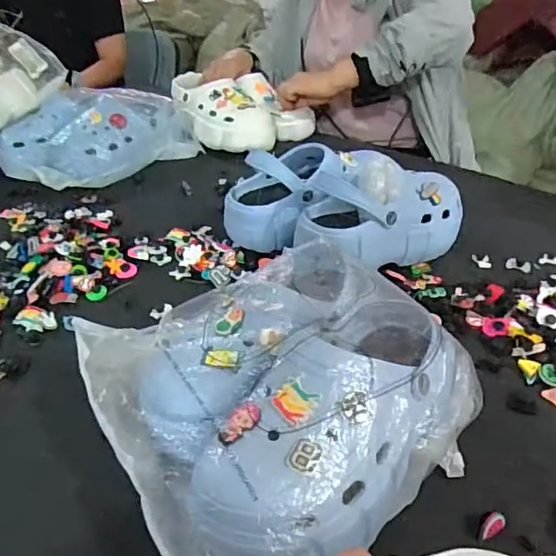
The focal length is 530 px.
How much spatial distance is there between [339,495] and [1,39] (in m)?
0.939

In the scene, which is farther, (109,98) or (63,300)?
(109,98)

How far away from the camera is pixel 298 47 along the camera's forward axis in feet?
3.855

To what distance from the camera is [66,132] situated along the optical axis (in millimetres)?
843

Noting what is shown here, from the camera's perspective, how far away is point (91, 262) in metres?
0.637

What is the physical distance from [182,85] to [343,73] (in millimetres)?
308

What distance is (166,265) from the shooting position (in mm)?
667

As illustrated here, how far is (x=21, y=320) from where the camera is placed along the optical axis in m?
0.563

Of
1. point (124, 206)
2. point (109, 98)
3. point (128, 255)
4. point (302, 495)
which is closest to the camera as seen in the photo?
point (302, 495)

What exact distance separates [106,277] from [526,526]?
0.494 meters

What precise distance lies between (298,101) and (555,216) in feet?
1.535

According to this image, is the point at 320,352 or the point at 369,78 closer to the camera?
the point at 320,352

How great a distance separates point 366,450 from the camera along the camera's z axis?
1.150 feet

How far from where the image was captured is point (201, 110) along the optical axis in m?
0.970

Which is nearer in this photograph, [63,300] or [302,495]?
[302,495]

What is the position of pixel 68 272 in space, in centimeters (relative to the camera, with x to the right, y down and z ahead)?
(-25.6, -0.6, 63.6)

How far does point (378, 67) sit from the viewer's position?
897 millimetres

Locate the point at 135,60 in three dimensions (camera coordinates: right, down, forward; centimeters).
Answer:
(-46.9, -71.3, 173.0)

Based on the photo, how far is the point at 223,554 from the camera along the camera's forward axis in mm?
303

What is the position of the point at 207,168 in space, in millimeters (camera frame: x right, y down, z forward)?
(-122, -188, 906)

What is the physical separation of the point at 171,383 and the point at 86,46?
1552 millimetres

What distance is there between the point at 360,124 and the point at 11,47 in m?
0.708

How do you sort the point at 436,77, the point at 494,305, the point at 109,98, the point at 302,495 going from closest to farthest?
the point at 302,495, the point at 494,305, the point at 109,98, the point at 436,77
